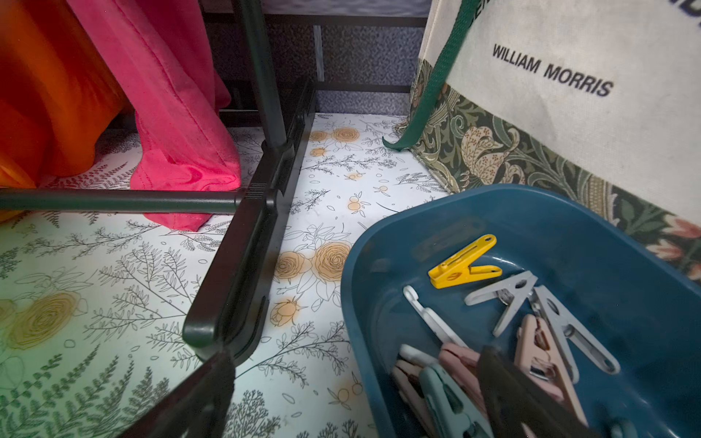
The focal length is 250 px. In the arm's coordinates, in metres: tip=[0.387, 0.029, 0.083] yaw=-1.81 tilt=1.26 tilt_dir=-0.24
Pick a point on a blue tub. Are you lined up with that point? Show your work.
Blue tub: pixel (636, 303)
Spot straight below the gripper: (356, 404)
Offset right in the image: about 0.157 m
Offset up in the image: about 0.036 m
Image right, in the arm's axes = (cos(yaw), sin(yaw)) = (cos(-1.81), sin(-1.81)) = (-0.237, -0.972)
Image up, in the arm's axes = (-sin(yaw), cos(yaw)) = (0.972, -0.237)
Move = offset right * image right + offset up * image up = 0.157 * (-0.237, -0.972) + 0.036 * (0.972, -0.237) = (-0.002, -0.161) m
Goal = tip + move = (0.387, 0.029) + (-0.002, -0.161) = (0.385, -0.132) m
Distance to move = sqrt((-0.002)^2 + (-0.161)^2) = 0.161 m
Lined up (within 0.02 m)? 0.161 >= 0.02, so no
